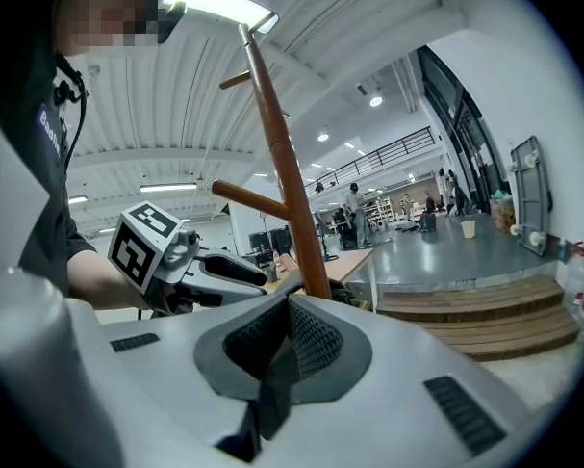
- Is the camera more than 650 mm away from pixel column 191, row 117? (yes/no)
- yes
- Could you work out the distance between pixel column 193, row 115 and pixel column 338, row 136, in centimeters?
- about 606.1 cm
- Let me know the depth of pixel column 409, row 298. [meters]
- about 1.163 m
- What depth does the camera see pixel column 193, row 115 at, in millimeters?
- about 1336 mm
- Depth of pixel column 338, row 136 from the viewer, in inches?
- about 217.9 in
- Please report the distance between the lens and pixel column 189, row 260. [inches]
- about 6.4 in
